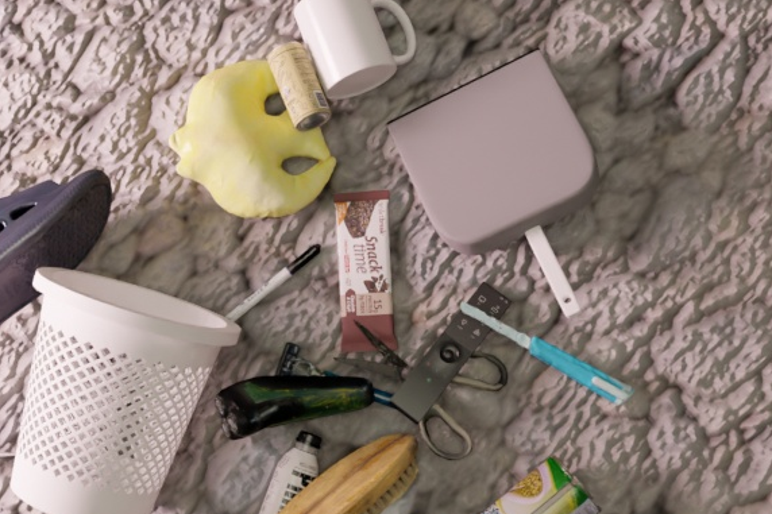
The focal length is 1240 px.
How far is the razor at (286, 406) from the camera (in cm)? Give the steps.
Edge pixels: (220, 416), (369, 381)
Actual size parallel to the image plane ≈ 14.5 cm
Size in the image = √((369 - 220)² + (416 - 381)²) = 153 px
Depth = focal length × actual size / size in the image = 1240 × 14.5 / 153 = 117.5 cm
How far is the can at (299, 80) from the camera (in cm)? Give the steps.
Edge pixels: (283, 42), (315, 127)
Actual size parallel to the image plane ≈ 8.8 cm
Size in the image = √((315 - 283)² + (127 - 42)²) = 91 px
Depth = focal length × actual size / size in the image = 1240 × 8.8 / 91 = 119.9 cm
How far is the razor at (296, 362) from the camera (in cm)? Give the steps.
Edge pixels: (278, 362), (391, 395)
Actual size parallel to the image plane ≈ 11.3 cm
Size in the image = √((391 - 278)² + (395 - 362)²) = 118 px
Depth = focal length × actual size / size in the image = 1240 × 11.3 / 118 = 118.7 cm
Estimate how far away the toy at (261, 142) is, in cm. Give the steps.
Edge pixels: (199, 80), (300, 210)
Actual size parallel to the image plane ≈ 16.2 cm
Size in the image = √((300 - 199)² + (210 - 80)²) = 165 px
Depth = focal length × actual size / size in the image = 1240 × 16.2 / 165 = 121.7 cm
